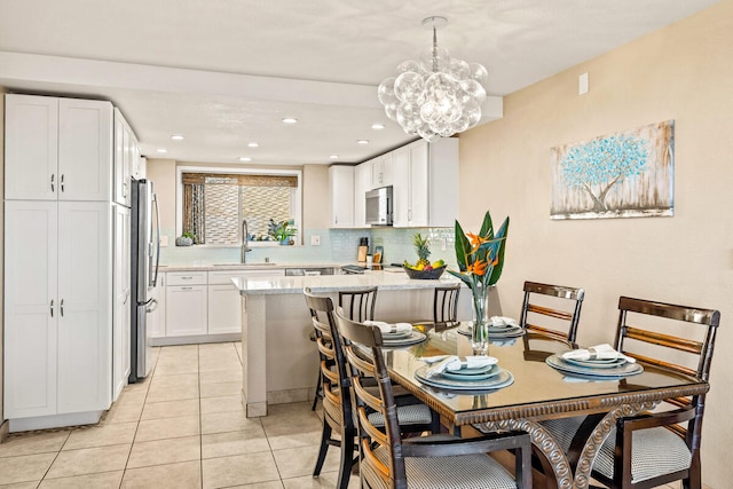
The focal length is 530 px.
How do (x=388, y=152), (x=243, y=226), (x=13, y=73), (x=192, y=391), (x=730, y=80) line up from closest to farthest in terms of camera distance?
(x=730, y=80) < (x=13, y=73) < (x=192, y=391) < (x=388, y=152) < (x=243, y=226)

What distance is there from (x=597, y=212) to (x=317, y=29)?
1.97 metres

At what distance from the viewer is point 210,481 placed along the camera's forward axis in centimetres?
271

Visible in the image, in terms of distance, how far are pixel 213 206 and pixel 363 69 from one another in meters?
4.14

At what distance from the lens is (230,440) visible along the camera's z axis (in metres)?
3.26

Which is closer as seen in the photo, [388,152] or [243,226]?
[388,152]

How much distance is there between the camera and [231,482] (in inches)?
106

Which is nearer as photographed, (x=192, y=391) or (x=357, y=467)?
(x=357, y=467)

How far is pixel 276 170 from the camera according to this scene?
7211mm

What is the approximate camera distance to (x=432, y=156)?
488 centimetres

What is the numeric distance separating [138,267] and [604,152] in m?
3.58

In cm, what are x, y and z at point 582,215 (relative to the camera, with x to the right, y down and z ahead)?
(137, -18, 338)

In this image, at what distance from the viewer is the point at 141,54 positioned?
3.20m

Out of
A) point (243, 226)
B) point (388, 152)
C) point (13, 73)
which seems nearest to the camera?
point (13, 73)

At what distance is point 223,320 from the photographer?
20.3ft

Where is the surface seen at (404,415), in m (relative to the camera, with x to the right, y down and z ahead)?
(0.17, 0.75, 2.33)

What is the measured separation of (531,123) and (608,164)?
0.89 meters

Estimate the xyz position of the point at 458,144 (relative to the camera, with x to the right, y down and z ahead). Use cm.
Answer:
(86, -93, 496)

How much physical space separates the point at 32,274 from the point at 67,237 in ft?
0.99

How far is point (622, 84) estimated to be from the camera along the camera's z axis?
3.09 meters

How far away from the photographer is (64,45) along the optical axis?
3.03m

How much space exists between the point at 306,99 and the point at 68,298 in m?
2.07

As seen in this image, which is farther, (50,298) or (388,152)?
(388,152)
